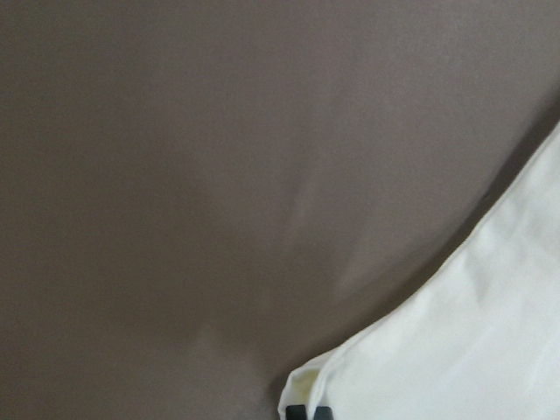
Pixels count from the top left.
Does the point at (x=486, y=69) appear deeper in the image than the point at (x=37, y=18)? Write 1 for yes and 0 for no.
1
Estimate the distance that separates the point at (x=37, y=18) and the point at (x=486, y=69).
Somewhere around 18 cm.
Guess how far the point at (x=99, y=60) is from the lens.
15 cm, roughly.
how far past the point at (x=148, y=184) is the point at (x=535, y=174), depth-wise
3 cm behind.
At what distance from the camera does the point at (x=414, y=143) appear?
The depth is 17 cm.
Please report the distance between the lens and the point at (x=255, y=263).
The depth is 16 cm.
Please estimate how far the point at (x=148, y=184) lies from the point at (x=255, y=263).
Best guess: 5 cm.
